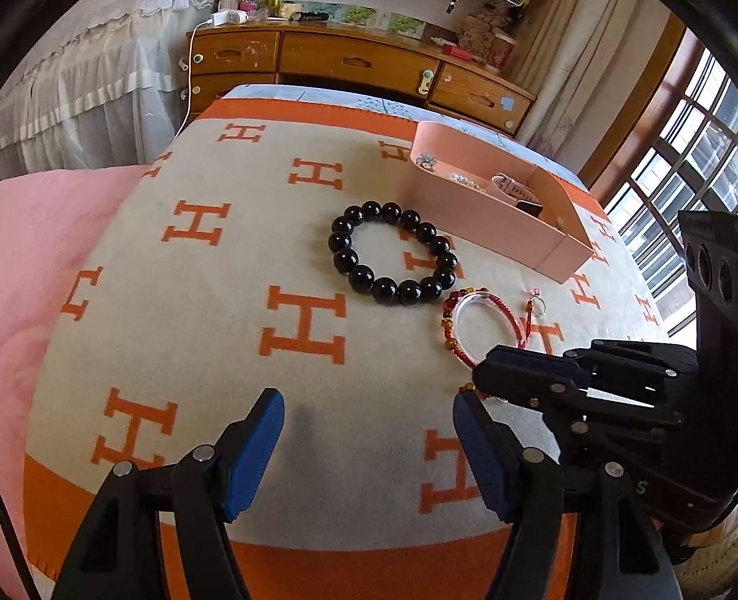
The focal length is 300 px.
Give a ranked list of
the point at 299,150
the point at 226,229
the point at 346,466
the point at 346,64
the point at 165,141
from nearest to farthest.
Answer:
the point at 346,466 < the point at 226,229 < the point at 299,150 < the point at 346,64 < the point at 165,141

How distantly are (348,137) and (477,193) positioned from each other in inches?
6.85

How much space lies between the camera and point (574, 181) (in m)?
0.453

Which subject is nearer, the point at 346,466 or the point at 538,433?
the point at 346,466

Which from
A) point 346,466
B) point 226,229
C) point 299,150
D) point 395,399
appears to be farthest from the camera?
point 299,150

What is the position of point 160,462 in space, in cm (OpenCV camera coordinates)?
(-10.1, 7.7, 10.4)

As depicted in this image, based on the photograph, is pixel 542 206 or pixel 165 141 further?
pixel 165 141

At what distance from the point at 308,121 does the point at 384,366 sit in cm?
30.0

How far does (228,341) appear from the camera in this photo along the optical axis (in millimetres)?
147

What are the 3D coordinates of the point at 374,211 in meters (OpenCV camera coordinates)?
(0.004, -0.065, 0.216)

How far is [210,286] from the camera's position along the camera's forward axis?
0.536 ft

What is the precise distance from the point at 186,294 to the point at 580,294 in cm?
33.2

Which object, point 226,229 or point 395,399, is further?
point 226,229

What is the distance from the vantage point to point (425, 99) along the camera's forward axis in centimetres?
81.5

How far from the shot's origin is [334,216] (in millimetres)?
219

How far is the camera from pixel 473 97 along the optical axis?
78.3 cm

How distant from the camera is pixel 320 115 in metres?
0.323

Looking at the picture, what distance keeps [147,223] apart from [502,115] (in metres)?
1.067

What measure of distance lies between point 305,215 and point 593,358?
8.23 inches

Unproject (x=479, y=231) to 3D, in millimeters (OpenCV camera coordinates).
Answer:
(89, -56, 230)

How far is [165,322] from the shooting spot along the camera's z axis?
143mm

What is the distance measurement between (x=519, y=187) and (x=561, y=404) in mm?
278

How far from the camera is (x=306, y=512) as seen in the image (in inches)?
4.33
